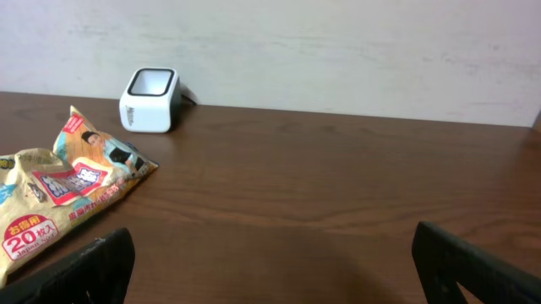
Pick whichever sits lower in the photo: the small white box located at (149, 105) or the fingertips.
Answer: the fingertips
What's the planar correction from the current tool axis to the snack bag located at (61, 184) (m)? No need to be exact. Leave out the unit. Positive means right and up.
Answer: [-0.23, -0.09]
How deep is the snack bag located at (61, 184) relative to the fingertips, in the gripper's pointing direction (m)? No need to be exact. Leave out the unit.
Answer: 0.18
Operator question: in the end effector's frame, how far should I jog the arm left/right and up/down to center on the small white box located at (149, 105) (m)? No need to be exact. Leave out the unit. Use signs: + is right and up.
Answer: [-0.20, -0.05]
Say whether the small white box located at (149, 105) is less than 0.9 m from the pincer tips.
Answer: yes
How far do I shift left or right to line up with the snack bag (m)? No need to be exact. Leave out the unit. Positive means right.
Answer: -0.23
